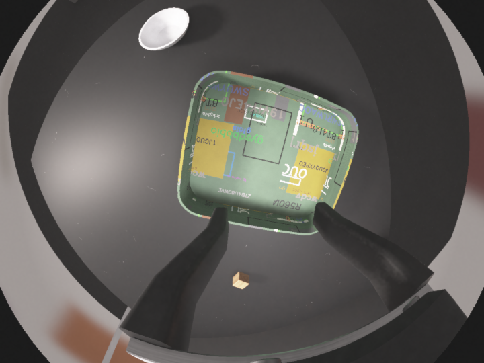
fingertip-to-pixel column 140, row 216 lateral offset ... Left 21.6 cm
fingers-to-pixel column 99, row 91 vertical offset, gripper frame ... Up 15.5 cm
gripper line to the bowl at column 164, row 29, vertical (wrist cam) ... Up 23.9 cm
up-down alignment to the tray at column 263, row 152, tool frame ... Up 1.9 cm
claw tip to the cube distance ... 26.3 cm
